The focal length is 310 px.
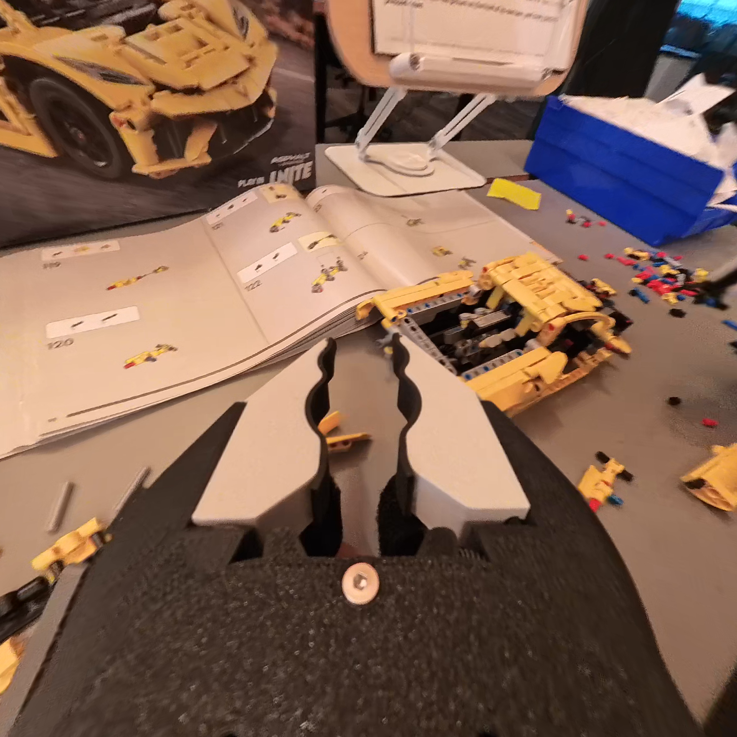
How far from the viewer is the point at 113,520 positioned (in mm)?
152

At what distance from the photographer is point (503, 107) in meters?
3.843

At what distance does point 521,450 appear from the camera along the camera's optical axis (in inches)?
3.08

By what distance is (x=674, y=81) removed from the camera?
3.581 meters

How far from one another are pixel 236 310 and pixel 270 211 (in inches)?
4.46

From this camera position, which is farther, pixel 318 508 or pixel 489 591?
pixel 318 508

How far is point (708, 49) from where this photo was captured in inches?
154.11

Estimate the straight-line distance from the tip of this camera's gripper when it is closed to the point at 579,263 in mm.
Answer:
372

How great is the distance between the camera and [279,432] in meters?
0.083

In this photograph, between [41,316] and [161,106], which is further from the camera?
[161,106]

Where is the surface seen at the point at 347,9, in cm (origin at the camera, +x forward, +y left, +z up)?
(27.6, 1.9, 32.0)

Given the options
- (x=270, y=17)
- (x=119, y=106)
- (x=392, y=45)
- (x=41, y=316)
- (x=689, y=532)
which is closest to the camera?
(x=689, y=532)

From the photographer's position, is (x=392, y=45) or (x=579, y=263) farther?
(x=579, y=263)

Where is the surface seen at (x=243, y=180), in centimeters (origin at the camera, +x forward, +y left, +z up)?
(33.5, 13.6, 20.4)

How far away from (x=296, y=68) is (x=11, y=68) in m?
0.214

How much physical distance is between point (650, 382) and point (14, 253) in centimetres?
55.7

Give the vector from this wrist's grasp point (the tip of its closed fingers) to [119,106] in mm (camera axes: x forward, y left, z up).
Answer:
(92, 197, 193)

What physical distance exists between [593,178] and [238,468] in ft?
2.096

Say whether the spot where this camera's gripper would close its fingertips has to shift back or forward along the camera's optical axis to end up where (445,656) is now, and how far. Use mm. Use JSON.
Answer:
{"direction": "back", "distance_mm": 110}

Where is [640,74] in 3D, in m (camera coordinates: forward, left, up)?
(1.127, -0.991, 1.071)

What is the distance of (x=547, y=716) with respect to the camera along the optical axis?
38 millimetres

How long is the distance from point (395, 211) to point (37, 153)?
12.71 inches

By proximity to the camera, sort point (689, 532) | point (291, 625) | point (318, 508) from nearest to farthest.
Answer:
point (291, 625), point (318, 508), point (689, 532)

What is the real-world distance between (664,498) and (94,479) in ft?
1.149

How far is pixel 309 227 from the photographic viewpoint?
280 millimetres

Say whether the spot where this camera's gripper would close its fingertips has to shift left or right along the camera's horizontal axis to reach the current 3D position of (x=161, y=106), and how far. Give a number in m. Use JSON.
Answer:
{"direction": "left", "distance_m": 0.174}

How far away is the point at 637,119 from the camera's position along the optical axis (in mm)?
483
